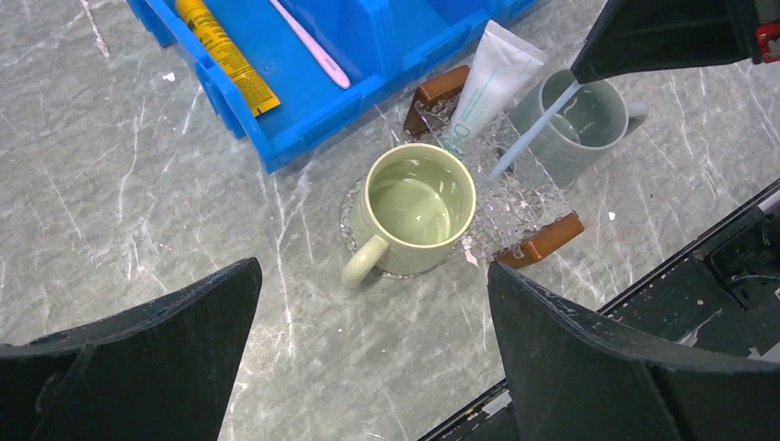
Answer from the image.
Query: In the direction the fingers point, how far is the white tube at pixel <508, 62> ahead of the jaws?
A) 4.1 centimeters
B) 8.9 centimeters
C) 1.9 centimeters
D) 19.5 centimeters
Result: D) 19.5 centimeters
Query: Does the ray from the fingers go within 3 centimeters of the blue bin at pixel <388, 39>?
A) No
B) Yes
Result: A) No
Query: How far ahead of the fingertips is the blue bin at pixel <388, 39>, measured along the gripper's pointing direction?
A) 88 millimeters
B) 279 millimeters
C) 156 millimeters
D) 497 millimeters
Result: B) 279 millimeters
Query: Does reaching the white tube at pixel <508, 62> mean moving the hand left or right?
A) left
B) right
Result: B) right
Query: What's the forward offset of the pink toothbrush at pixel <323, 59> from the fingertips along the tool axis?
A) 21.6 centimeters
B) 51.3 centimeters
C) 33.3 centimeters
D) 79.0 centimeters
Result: C) 33.3 centimeters
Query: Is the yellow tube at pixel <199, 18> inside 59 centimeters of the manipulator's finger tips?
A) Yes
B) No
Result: A) Yes
